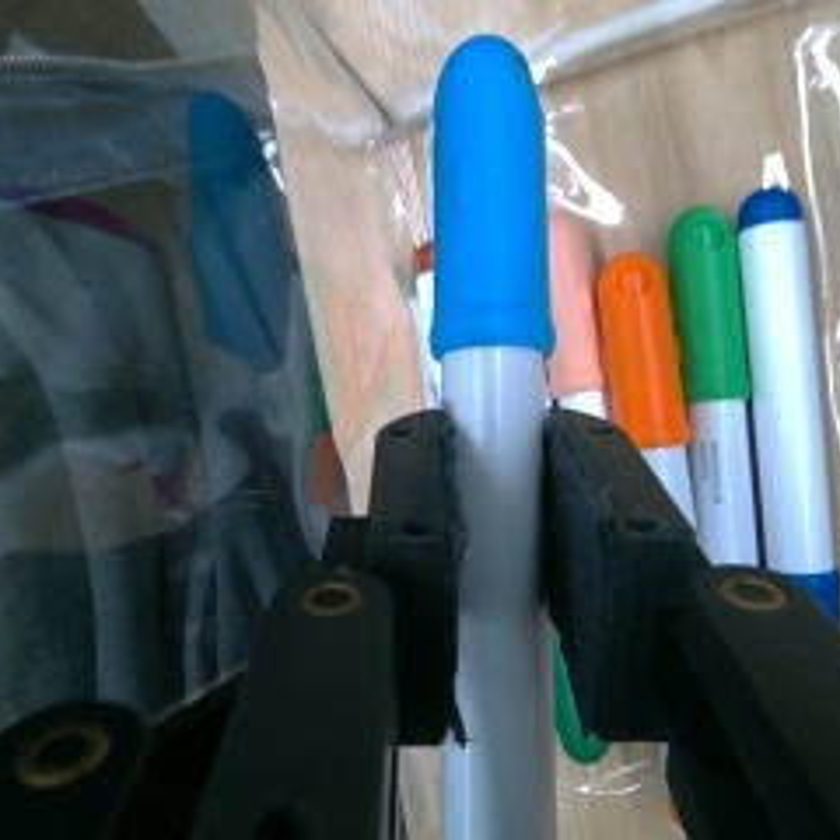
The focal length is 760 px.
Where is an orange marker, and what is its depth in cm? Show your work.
Pixel: (638, 341)
Edges: (609, 395), (681, 383)
Apparent size = sqrt((681 - 609)^2 + (395 - 383)^2) = 73 px
Real size: about 1.7 cm
Depth = focal length * real size / apparent size = 760 * 1.7 / 73 = 17.7 cm
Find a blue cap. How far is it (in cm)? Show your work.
Pixel: (488, 113)
Edges: (435, 196), (544, 196)
Apparent size = 544 - 435 = 109 px
Real size: about 1.7 cm
Depth = focal length * real size / apparent size = 760 * 1.7 / 109 = 11.9 cm
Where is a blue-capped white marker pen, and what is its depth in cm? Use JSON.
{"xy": [495, 323], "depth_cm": 11.1}
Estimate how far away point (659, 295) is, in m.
0.182
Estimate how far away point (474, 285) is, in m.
0.114
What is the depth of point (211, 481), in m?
0.252
